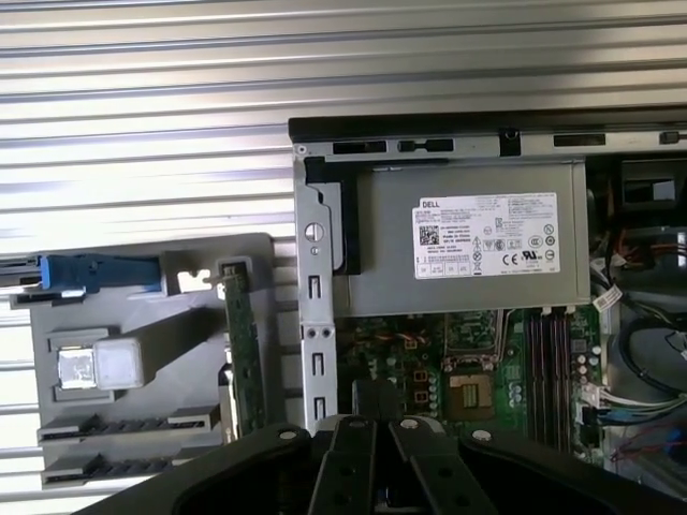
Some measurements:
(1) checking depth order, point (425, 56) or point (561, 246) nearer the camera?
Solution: point (561, 246)
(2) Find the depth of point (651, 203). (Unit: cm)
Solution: 22.9
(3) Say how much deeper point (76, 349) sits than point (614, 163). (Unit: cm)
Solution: 13.1
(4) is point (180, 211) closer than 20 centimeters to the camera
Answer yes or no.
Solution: No.
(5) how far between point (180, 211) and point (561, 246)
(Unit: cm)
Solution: 30.4
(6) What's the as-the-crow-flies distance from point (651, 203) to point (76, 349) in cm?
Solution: 43.0
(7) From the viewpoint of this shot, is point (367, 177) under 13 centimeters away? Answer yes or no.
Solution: No.
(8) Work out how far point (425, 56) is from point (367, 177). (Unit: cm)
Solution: 21.3
